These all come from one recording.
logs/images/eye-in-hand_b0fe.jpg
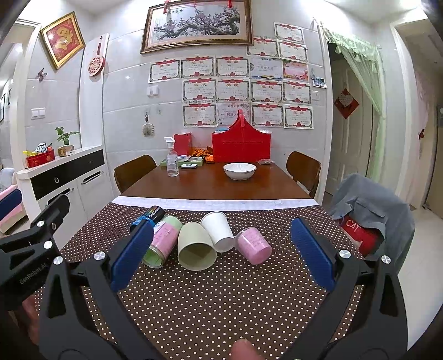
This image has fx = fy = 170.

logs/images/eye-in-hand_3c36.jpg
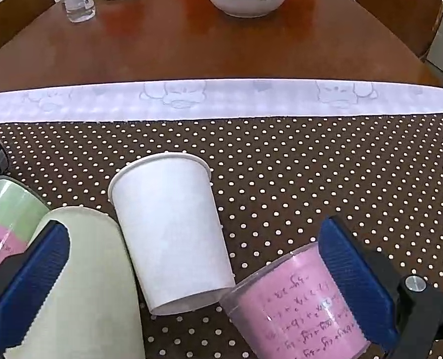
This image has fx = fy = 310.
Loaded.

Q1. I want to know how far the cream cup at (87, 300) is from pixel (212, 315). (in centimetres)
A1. roughly 8.8 cm

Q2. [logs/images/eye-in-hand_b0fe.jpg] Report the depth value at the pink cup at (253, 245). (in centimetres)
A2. roughly 32.5 cm

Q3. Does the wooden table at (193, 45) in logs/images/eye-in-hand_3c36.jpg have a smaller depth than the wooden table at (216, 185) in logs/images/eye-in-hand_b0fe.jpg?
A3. yes

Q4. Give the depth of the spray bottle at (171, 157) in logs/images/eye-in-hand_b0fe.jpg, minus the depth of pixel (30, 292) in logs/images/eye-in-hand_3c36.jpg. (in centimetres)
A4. 83.1 cm

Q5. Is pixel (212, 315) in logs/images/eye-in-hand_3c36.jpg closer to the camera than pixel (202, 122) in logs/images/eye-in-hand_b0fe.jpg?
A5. yes

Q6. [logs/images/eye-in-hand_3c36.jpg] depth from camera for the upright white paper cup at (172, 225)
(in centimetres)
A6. roughly 17.1 cm

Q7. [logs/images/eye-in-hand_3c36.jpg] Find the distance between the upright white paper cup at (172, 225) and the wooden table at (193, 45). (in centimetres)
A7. roughly 35.2 cm

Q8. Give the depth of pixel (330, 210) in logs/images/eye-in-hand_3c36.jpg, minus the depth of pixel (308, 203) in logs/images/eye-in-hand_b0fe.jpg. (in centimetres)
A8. -34.2 cm

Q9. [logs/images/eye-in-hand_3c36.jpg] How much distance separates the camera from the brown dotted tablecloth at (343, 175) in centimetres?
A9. roughly 26.3 cm

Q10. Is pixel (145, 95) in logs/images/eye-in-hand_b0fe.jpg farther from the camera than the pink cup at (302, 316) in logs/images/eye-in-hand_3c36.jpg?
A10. yes

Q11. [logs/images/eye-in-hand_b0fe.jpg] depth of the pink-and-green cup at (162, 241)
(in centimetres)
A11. roughly 32.8 cm

